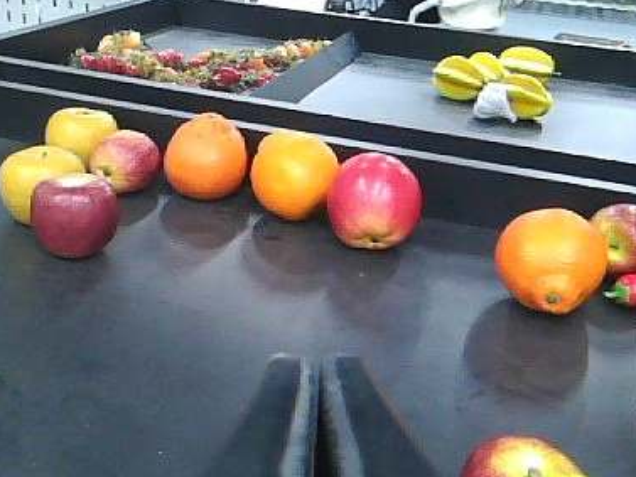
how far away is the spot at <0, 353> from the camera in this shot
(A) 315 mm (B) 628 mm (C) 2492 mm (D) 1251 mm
B
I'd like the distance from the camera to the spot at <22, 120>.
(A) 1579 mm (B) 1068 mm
B
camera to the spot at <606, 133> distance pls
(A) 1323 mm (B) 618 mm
A
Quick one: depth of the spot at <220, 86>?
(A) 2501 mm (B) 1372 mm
B
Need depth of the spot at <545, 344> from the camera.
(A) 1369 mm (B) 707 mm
B
